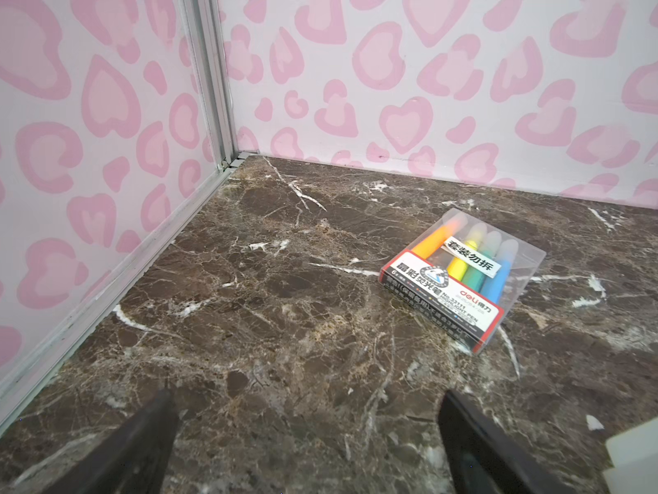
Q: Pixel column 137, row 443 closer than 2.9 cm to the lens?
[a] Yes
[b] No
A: b
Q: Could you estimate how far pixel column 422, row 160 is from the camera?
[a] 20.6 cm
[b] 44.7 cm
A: b
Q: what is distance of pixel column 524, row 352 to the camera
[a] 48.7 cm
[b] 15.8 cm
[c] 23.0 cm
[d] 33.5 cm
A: c
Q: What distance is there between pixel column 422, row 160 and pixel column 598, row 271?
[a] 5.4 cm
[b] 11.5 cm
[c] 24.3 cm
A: c
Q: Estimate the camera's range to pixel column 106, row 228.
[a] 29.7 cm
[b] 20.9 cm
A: a
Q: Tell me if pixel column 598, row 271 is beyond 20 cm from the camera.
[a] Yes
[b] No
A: a
